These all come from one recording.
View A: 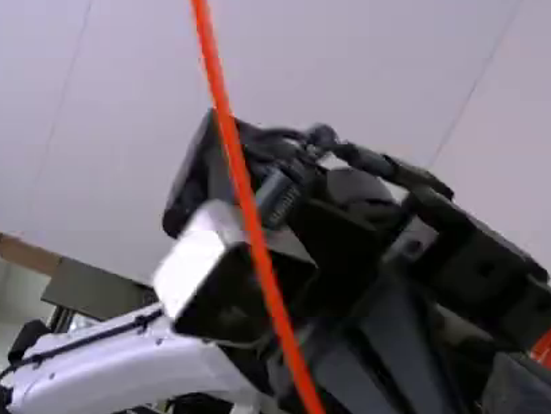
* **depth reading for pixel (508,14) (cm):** 81.2
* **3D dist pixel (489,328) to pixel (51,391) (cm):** 29.5
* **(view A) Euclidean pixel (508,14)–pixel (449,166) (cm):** 24.5
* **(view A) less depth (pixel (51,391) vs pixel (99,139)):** pixel (51,391)
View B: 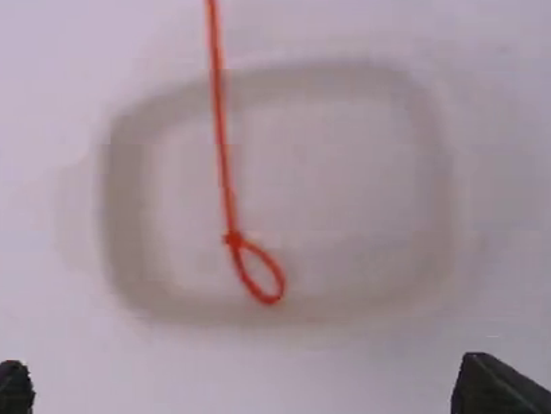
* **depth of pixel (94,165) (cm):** 28.1
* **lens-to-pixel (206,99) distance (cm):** 30.7
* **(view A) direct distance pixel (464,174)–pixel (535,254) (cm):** 21.7
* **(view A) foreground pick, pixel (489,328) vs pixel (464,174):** pixel (489,328)
